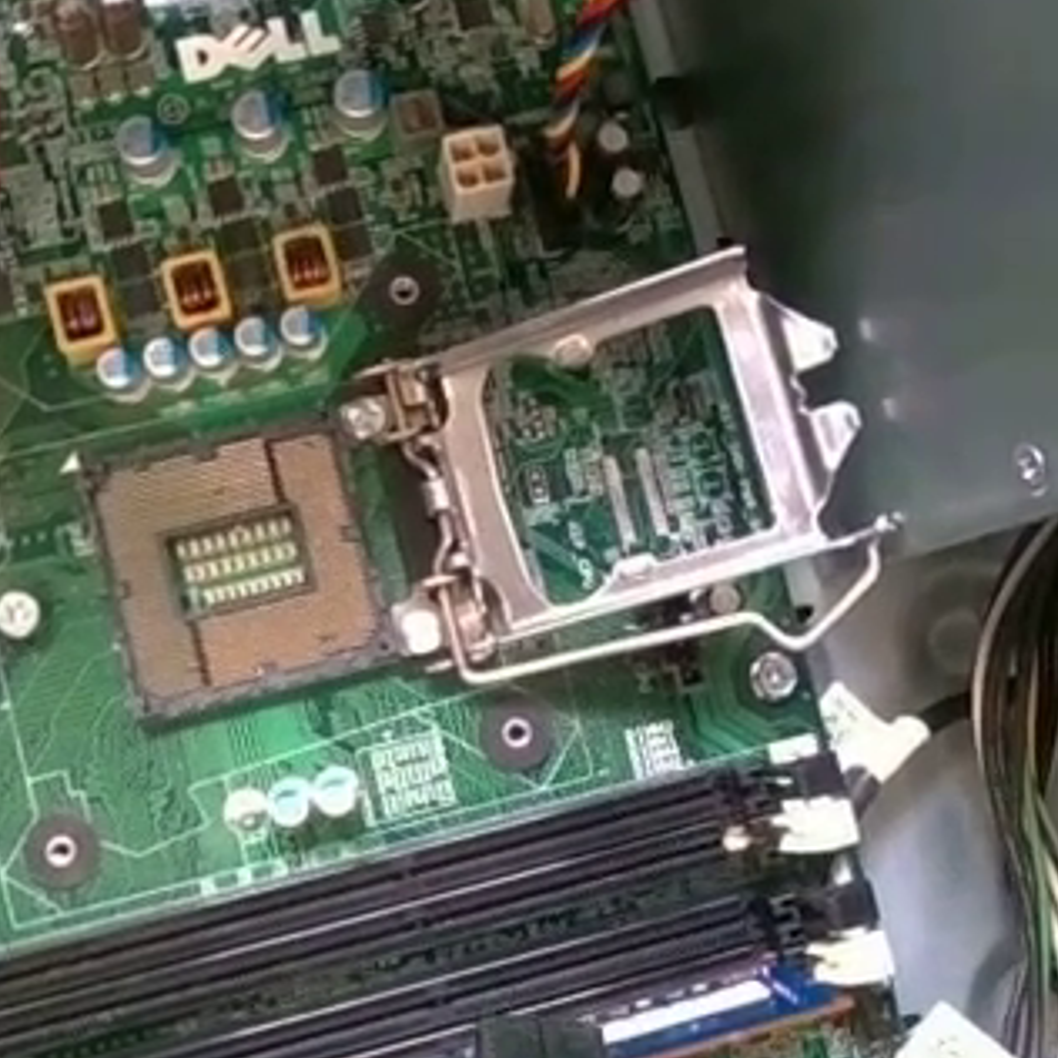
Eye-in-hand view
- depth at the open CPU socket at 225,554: 21.4 cm.
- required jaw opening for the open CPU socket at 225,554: 4.1 cm.
